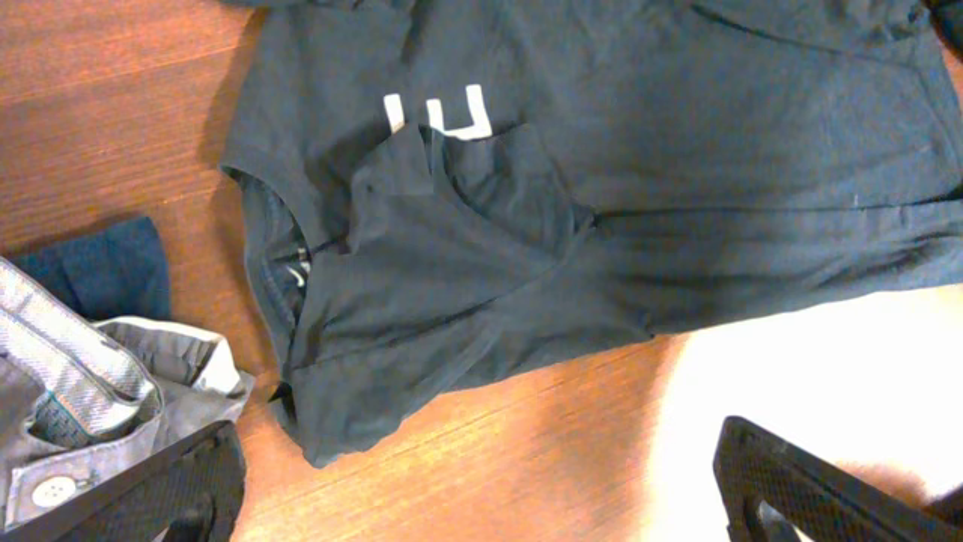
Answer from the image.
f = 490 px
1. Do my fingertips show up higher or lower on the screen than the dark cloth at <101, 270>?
Lower
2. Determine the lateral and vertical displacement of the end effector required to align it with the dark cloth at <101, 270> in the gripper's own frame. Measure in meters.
0.256 m left, then 0.070 m down
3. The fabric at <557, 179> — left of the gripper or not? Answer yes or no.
No
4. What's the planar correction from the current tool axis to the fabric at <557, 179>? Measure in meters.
0.059 m right, then 0.035 m down
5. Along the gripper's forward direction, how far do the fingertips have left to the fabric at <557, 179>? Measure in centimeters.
Roughly 31.5 cm
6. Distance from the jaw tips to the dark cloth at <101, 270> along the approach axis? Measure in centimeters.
Roughly 22.1 cm
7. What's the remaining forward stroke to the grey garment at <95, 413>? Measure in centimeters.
Roughly 12.4 cm
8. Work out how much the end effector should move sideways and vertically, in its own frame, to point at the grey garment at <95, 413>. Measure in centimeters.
20.3 cm left, then 10.6 cm down
